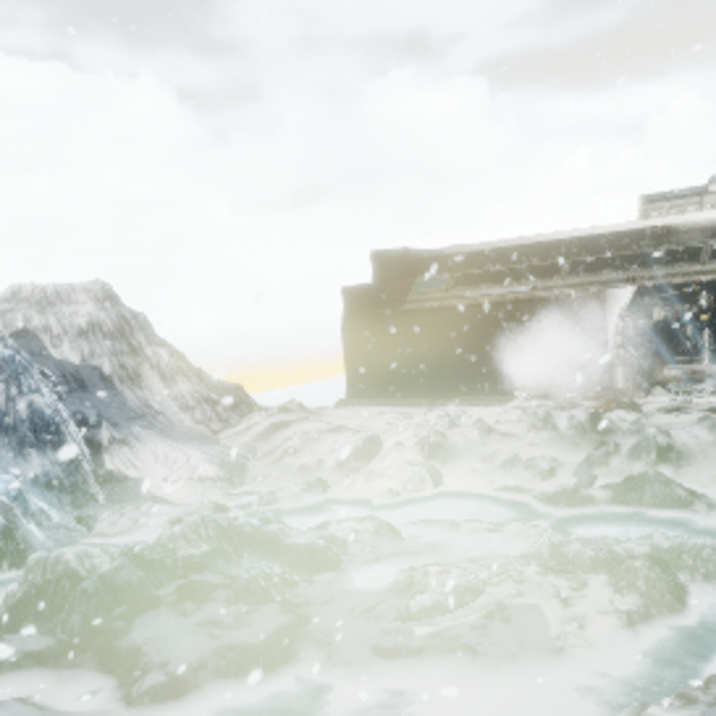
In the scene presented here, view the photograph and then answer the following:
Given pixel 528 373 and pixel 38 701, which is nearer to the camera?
pixel 38 701

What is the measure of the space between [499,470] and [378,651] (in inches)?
353

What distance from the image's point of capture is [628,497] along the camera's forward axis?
1531cm

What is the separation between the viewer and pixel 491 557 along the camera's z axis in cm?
1282

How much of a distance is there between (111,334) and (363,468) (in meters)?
9.85

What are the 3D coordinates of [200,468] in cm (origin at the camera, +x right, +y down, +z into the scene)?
(-381, 271, 1987)

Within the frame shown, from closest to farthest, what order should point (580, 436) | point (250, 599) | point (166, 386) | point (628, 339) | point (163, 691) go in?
point (163, 691) → point (250, 599) → point (580, 436) → point (628, 339) → point (166, 386)

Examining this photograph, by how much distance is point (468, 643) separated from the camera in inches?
376

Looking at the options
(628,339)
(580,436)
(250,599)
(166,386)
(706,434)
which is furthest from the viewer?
(166,386)

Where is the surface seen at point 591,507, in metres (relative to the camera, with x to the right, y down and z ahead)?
(4.21, 2.78, 15.38)

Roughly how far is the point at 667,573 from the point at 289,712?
18.1 ft

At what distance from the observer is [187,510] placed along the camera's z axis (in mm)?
17073

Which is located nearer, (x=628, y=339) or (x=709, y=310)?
(x=628, y=339)

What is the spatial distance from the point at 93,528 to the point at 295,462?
17.5 ft

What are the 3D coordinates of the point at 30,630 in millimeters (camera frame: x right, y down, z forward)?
(-4316, 3611, 10636)

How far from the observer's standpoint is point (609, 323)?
21620 millimetres

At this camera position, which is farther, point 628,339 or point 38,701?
point 628,339

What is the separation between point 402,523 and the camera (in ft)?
53.5

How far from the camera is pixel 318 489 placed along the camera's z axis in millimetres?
18526

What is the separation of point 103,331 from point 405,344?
29.9 feet

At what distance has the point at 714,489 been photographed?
1572 cm

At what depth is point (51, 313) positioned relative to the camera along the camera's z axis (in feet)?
82.4

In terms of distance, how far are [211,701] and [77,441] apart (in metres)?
13.0
